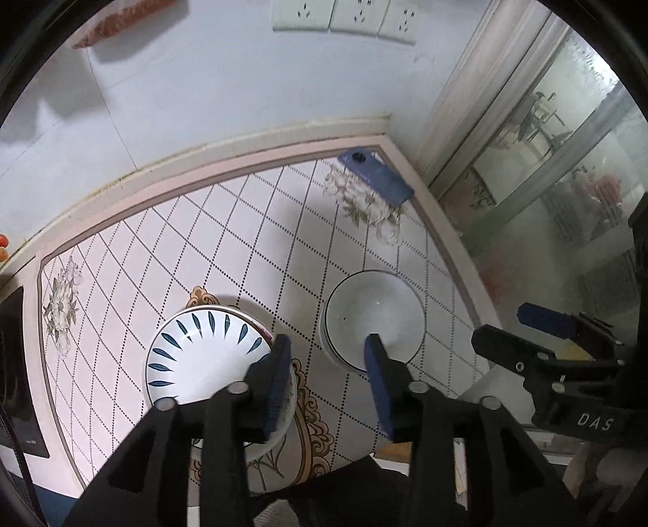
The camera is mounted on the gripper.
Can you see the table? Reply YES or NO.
YES.
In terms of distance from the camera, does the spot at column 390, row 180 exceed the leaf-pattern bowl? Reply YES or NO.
YES.
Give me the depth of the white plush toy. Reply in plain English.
I can't answer that: there isn't a white plush toy in the photo.
